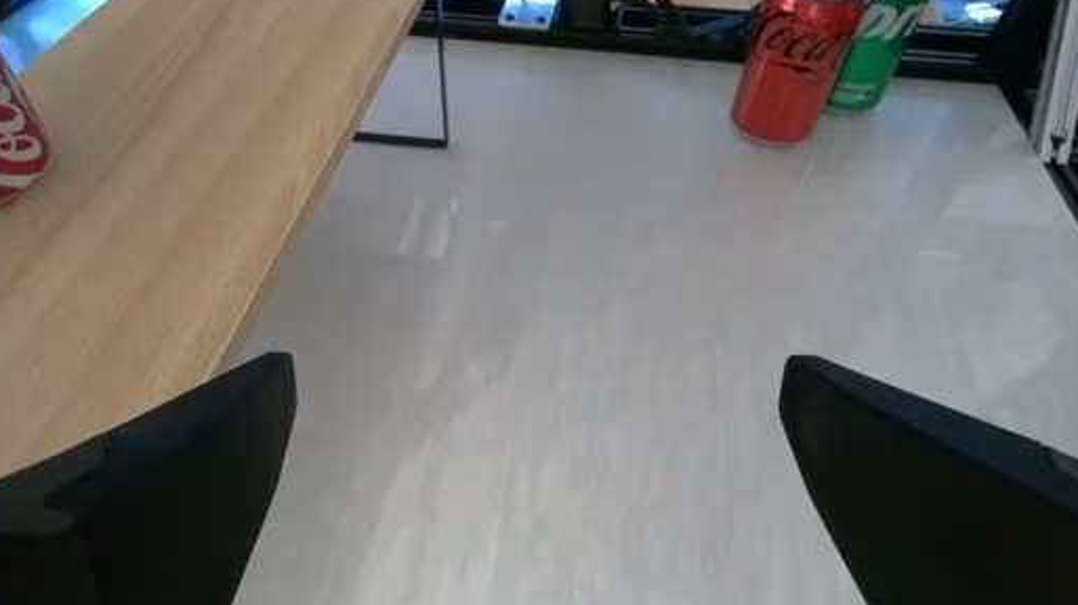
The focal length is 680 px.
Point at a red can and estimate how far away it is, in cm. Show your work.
Pixel: (810, 19)
Edge pixels: (755, 35), (839, 69)
Span in the image = sqrt((839 - 755)**2 + (69 - 35)**2) = 91 px
Real span ~ 6.3 cm
Depth = focal length * real span / span in the image = 680 * 6.3 / 91 = 47.1 cm
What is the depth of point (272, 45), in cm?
37.4
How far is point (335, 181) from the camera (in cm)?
51.9
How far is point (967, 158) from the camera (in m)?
0.512
